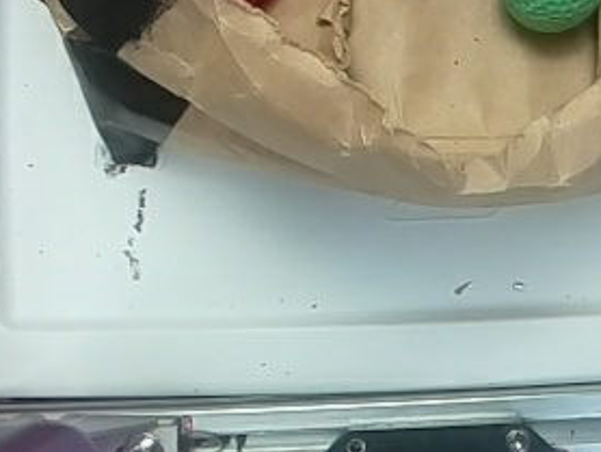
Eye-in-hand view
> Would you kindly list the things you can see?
Brown paper, a green rounded object, part of something red, black material, a pale surface, metallic parts
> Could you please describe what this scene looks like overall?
The camera looks down on a smooth, pale surface with some dark marks and specks on it. Crumpled brown paper, with black material at its left side, fills the upper part, and a few colored items show at the top. Along the bottom edge there are metallic and dark parts with what look like screws.
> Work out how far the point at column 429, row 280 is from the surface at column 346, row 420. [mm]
64
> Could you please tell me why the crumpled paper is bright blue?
The crumpled paper is actually brown, not blue.
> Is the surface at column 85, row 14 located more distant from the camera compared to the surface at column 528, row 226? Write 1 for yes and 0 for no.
0
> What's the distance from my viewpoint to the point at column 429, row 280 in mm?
280
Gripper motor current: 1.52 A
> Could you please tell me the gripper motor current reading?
1.52 A
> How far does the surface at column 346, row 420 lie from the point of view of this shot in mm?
280
